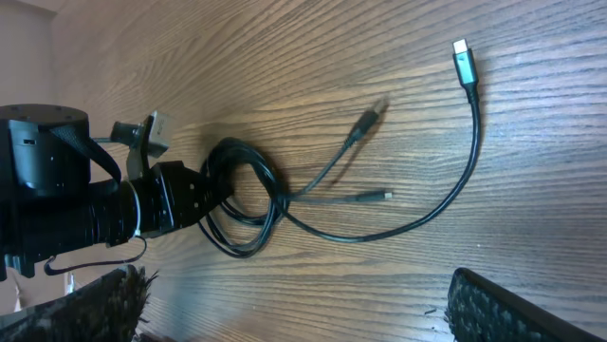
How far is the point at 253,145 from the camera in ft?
1.215

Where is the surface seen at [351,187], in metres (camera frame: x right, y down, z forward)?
(0.048, 0.017, 0.292)

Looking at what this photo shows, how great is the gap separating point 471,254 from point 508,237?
29mm

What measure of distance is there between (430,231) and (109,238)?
285mm

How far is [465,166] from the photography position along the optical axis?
23.1 centimetres

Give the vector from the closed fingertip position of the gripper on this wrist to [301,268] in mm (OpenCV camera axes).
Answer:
(1, 73, 241)

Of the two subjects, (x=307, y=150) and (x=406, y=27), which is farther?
(x=307, y=150)

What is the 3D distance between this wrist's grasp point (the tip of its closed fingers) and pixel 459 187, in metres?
0.184

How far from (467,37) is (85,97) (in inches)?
31.10

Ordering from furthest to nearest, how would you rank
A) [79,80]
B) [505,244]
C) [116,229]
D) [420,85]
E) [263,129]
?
[79,80], [263,129], [116,229], [420,85], [505,244]

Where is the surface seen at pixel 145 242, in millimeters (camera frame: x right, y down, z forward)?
(-281, 132, 554)

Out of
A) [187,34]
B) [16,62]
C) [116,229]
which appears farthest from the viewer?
[16,62]

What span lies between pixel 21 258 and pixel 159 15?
403mm

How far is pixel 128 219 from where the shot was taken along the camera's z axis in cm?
29.1

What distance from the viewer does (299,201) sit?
1.091ft

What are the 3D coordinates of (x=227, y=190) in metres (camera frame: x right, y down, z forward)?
(-0.093, 0.026, 0.389)

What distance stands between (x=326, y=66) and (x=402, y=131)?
0.101 meters

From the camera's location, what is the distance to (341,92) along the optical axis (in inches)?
11.53

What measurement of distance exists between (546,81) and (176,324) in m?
0.575

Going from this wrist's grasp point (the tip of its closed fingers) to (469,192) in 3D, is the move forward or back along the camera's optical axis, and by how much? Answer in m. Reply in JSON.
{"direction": "forward", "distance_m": 0.135}

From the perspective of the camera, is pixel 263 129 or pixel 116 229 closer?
pixel 116 229

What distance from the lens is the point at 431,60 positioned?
24.2cm

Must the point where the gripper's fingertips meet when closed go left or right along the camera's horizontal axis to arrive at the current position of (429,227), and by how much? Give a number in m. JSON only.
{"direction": "right", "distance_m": 0.105}

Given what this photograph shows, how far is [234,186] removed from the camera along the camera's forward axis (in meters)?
0.397

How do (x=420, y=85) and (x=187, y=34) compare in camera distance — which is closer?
(x=420, y=85)

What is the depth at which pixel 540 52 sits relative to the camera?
0.657 feet

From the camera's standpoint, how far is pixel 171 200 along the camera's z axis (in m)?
0.304
